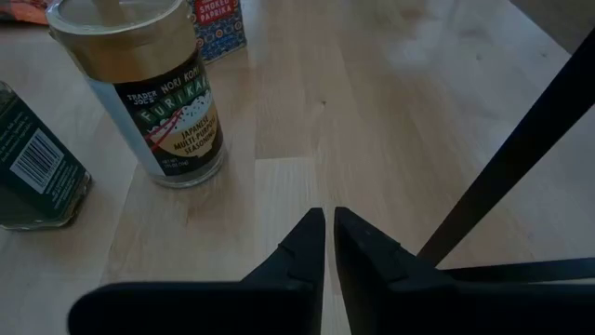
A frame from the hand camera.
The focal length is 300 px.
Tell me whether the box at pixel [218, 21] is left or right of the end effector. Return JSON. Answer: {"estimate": "left"}
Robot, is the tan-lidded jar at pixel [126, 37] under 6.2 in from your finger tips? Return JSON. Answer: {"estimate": true}
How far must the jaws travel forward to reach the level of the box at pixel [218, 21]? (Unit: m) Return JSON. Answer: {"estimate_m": 0.222}
